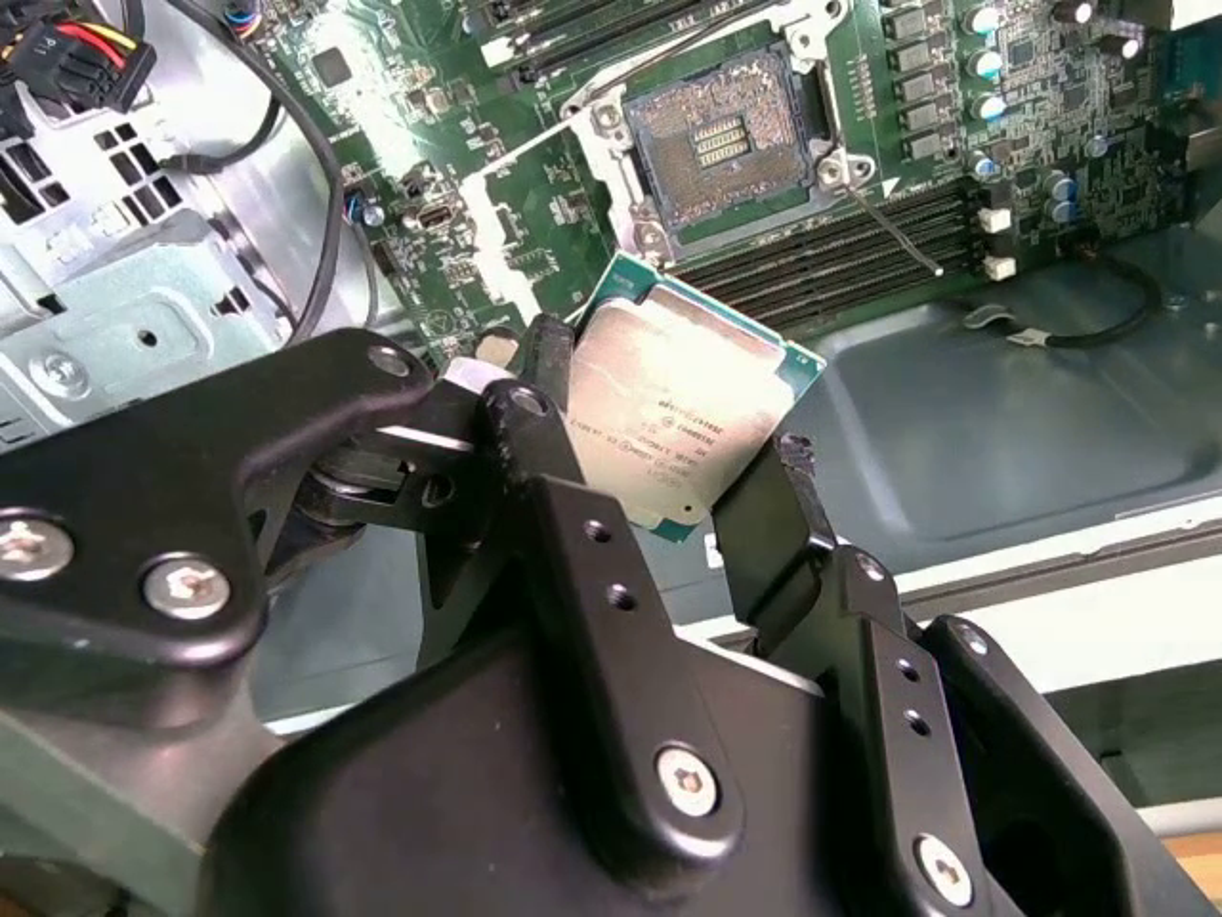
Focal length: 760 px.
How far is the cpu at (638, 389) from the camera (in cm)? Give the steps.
Actual size: about 4.2 cm
Opposite edges: (573, 353), (754, 455)
Apparent size = sqrt((754 - 573)^2 + (455 - 353)^2) = 208 px
Depth = focal length * actual size / apparent size = 760 * 4.2 / 208 = 15.3 cm
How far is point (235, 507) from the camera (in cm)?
7.1
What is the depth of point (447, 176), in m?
0.286
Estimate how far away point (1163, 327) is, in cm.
25.2
